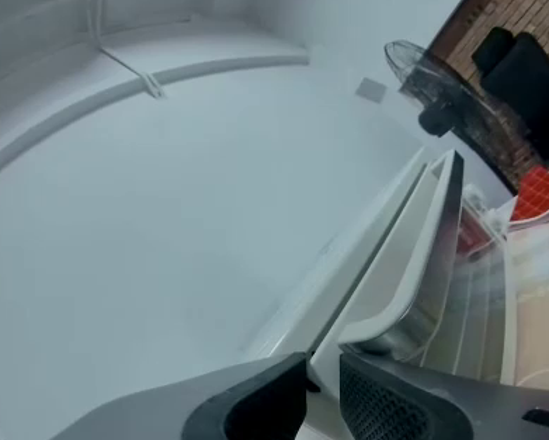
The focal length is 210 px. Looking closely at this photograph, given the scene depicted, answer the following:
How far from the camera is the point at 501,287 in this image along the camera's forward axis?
0.186 m

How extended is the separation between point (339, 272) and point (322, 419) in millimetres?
96

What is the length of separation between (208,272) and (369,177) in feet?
2.491

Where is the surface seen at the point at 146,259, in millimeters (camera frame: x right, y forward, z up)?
(-314, 496, -87)

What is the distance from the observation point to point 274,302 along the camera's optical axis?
0.497m

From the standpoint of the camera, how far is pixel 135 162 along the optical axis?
25.67 inches

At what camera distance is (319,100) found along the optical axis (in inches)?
47.21

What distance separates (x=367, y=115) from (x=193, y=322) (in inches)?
57.90

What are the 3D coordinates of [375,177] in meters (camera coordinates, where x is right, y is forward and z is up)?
(0.450, 0.891, 0.203)

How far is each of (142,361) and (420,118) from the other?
51.39 inches

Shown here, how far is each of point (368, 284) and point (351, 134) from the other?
1120 mm

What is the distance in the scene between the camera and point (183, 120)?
81.4cm

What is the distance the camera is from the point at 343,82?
1.523m

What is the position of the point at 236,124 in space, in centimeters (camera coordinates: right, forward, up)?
(-16.3, 86.6, 39.1)

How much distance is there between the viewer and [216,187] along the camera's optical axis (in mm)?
661

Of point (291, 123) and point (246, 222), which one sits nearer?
point (246, 222)

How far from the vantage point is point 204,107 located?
0.890 metres

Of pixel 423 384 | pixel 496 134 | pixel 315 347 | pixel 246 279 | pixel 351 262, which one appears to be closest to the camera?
pixel 423 384

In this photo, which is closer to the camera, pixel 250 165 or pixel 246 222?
pixel 246 222

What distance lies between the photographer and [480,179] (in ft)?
3.655

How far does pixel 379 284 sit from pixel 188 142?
0.793 metres

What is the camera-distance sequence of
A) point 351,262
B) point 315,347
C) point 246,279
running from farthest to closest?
1. point 246,279
2. point 351,262
3. point 315,347

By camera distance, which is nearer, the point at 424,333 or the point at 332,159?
the point at 424,333
